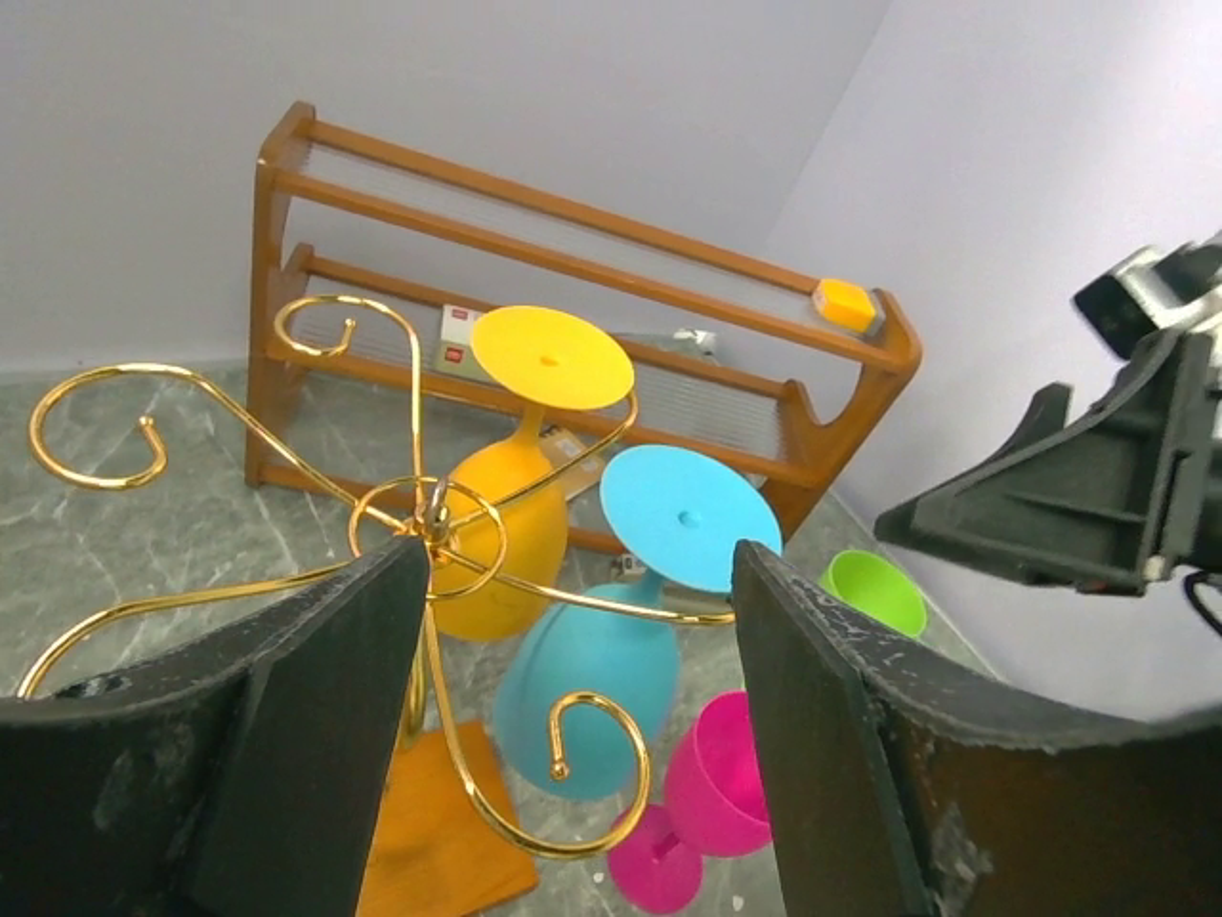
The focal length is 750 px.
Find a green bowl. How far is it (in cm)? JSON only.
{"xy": [860, 577], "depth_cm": 61.7}
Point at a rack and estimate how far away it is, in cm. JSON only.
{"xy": [325, 163], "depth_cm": 52.8}
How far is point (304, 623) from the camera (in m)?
0.098
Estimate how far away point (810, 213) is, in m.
0.975
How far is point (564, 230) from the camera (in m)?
0.574
